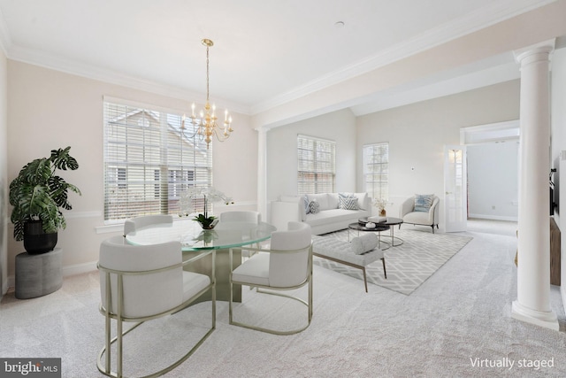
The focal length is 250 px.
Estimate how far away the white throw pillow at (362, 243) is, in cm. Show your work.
Opposite edges: (351, 248), (377, 239)
Physical size ≈ 33.1 cm
Apparent size = √((377 - 351)² + (248 - 239)²) = 28 px
Distance from the camera = focal length × physical size / apparent size = 250 × 33.1 / 28 = 295.5 cm
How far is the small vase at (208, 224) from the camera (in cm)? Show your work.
Opposite edges: (198, 223), (218, 220)
Physical size ≈ 21.2 cm
Apparent size = √((218 - 198)² + (223 - 220)²) = 20 px
Distance from the camera = focal length × physical size / apparent size = 250 × 21.2 / 20 = 265.0 cm
